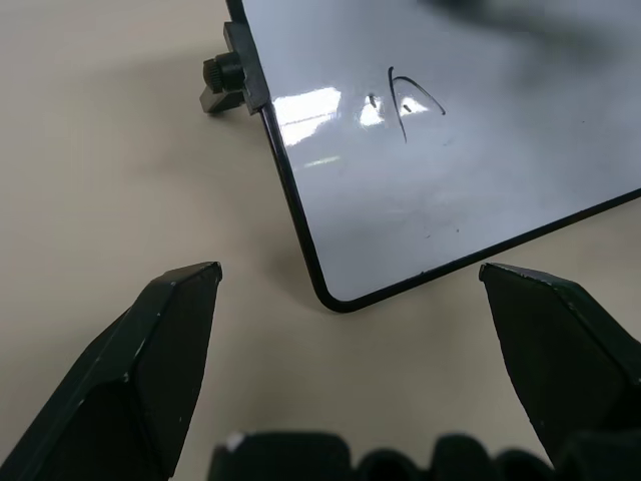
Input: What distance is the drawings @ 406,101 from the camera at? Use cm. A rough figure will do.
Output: 17 centimetres
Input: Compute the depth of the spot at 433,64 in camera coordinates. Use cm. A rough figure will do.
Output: 17 centimetres
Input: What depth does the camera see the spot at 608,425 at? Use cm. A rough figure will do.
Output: 6 centimetres
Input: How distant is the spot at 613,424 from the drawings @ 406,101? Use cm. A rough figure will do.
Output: 14 centimetres
